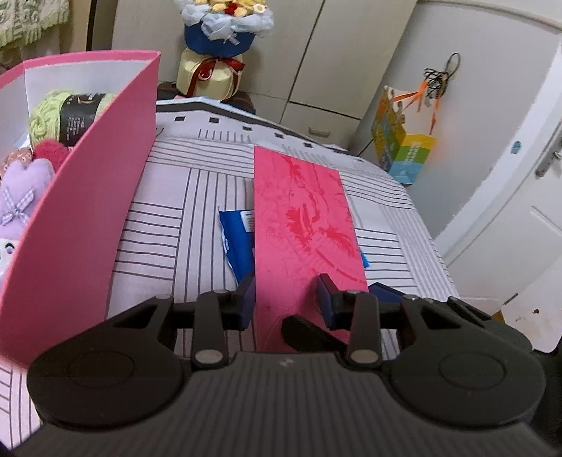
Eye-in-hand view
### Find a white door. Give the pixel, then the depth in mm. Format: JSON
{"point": [512, 211], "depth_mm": 547}

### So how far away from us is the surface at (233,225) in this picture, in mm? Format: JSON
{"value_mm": 223}

